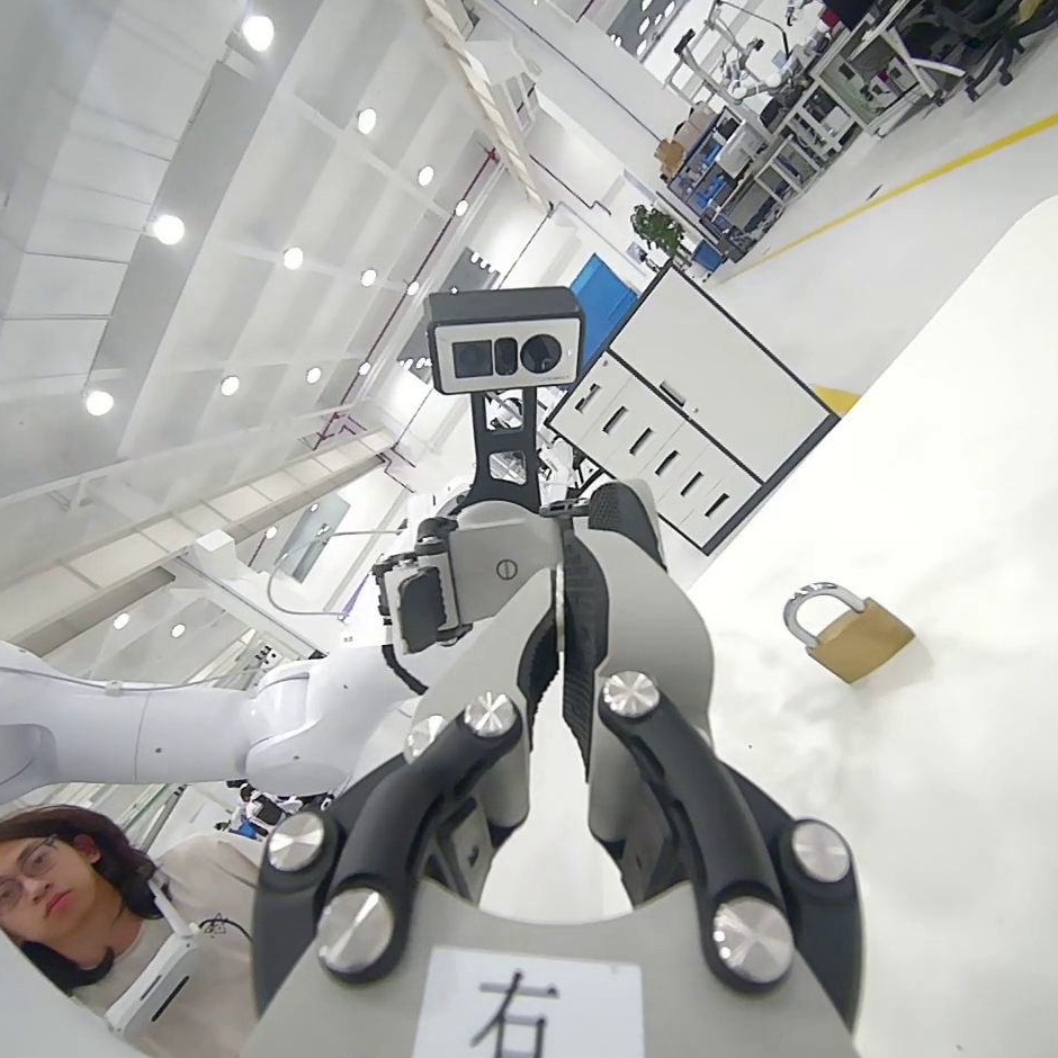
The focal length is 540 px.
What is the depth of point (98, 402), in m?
3.510
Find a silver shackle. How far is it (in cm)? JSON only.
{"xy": [845, 595], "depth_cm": 28.4}
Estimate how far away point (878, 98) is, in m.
3.494
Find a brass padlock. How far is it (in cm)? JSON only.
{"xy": [866, 637], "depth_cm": 28.2}
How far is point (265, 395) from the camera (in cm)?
513.6
